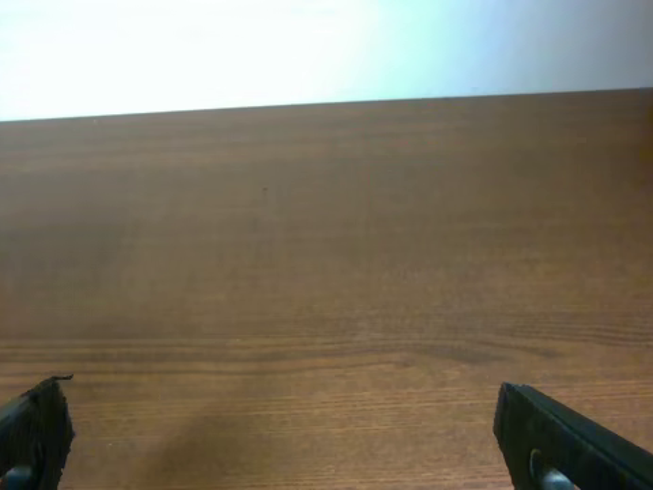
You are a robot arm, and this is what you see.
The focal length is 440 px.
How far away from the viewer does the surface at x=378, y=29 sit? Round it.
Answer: About 55 cm.
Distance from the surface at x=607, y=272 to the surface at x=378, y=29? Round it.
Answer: About 38 cm.
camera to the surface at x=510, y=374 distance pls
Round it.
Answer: About 28 cm.
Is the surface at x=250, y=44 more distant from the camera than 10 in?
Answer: Yes.
